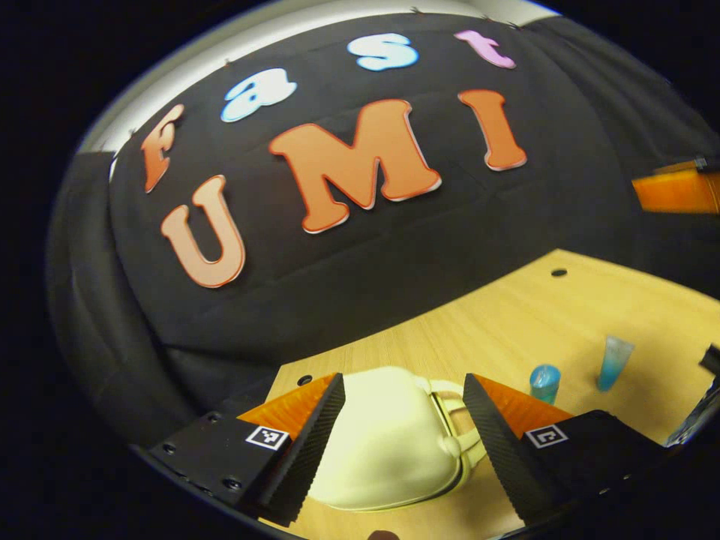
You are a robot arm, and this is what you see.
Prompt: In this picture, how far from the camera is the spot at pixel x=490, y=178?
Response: About 50.0 centimeters from the camera.

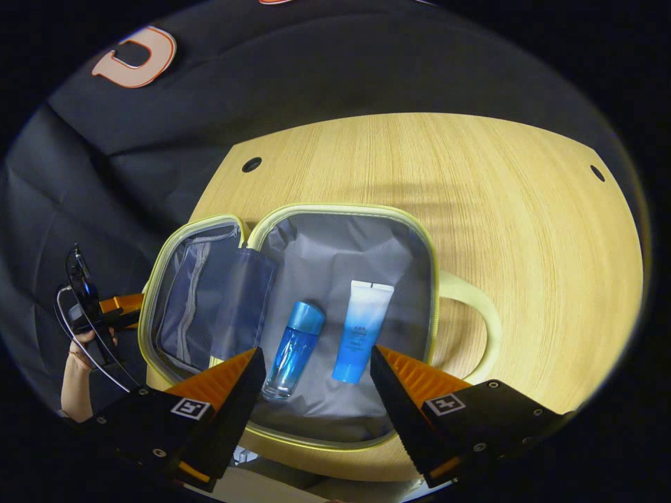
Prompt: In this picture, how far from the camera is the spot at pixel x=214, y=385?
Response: About 8.4 centimeters from the camera.

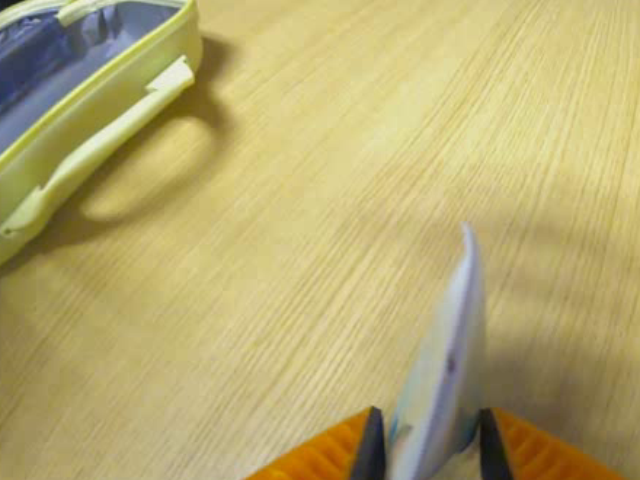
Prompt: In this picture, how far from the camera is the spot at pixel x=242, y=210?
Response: About 26.9 centimeters from the camera.

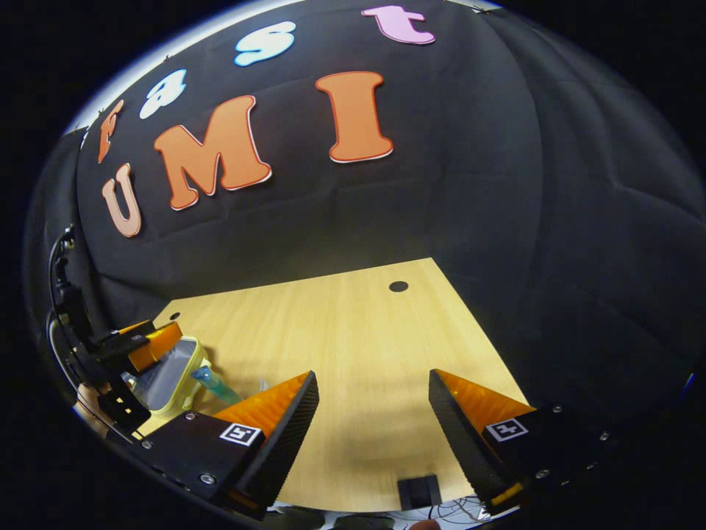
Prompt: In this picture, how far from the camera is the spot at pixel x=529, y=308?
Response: About 58.2 centimeters from the camera.

